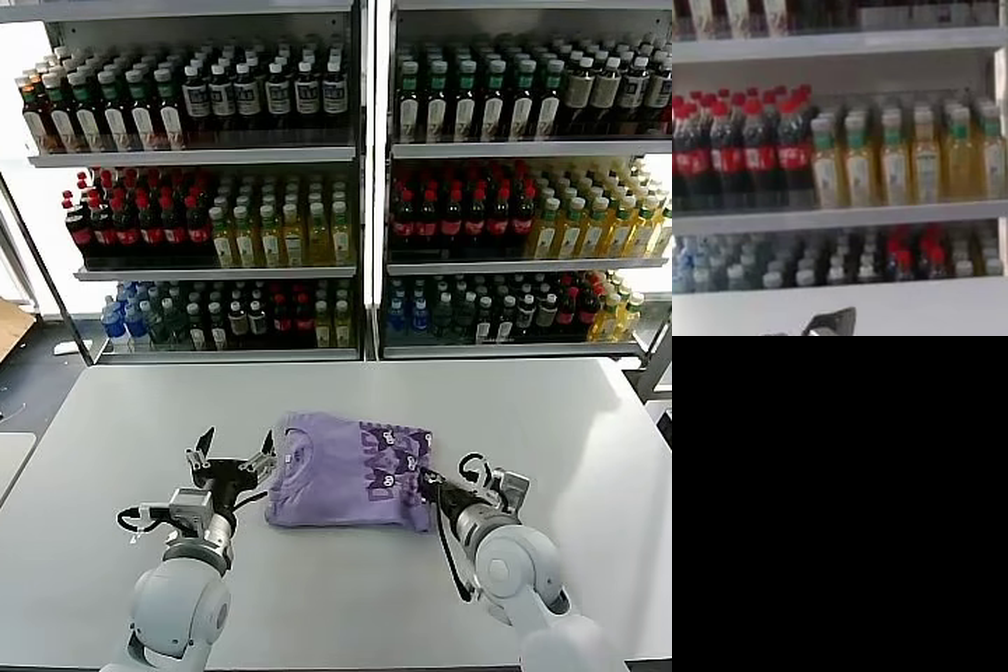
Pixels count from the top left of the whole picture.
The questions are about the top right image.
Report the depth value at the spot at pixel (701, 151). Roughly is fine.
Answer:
Around 1.07 m.
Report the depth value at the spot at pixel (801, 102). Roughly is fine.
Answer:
Around 1.13 m.
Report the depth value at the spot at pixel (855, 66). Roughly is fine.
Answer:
Around 1.34 m.
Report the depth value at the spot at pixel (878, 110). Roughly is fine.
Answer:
Around 1.12 m.
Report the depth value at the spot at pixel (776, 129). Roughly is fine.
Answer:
Around 1.06 m.
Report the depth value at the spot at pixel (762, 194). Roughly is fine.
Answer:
Around 1.08 m.
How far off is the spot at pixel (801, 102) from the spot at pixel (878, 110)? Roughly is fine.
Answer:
approx 0.17 m
